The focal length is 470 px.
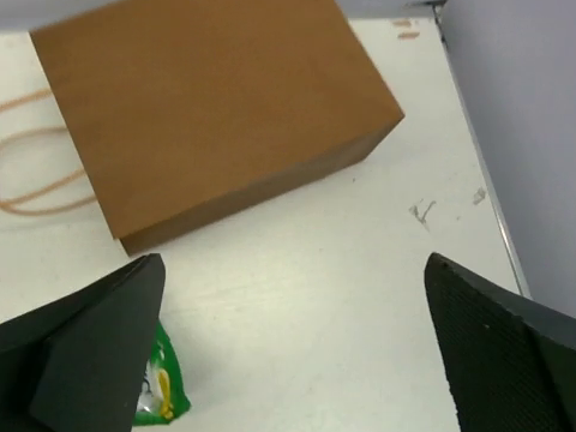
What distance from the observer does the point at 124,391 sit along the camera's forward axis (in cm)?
11.7

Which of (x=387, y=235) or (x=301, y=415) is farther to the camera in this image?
(x=387, y=235)

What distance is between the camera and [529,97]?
0.531 metres

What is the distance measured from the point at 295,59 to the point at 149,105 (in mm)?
134

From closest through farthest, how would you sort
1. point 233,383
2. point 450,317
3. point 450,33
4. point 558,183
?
point 450,317 → point 233,383 → point 558,183 → point 450,33

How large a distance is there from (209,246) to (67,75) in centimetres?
19.9

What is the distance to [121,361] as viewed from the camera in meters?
0.116

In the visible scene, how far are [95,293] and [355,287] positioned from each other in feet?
1.333

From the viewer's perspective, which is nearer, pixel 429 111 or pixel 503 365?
pixel 503 365

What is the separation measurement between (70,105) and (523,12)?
1.600 ft

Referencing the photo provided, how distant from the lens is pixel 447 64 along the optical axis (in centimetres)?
59.4

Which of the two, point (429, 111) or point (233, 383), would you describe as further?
point (429, 111)

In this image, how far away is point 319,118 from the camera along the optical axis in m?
0.407

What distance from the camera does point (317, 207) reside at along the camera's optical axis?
507mm

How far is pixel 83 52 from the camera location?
1.282 ft

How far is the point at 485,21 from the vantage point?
0.578 meters

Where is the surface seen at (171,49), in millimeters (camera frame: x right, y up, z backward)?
(-101, 144, -404)

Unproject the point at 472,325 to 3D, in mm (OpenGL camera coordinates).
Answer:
(43, -25, -109)

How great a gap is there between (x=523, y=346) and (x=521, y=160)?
537mm

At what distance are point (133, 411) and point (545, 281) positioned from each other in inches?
21.40

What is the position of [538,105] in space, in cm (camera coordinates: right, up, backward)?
(28.3, 12.6, -52.2)

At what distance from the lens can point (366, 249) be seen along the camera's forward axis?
0.507 meters

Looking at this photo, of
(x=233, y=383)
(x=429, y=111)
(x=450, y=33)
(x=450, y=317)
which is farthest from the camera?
(x=450, y=33)
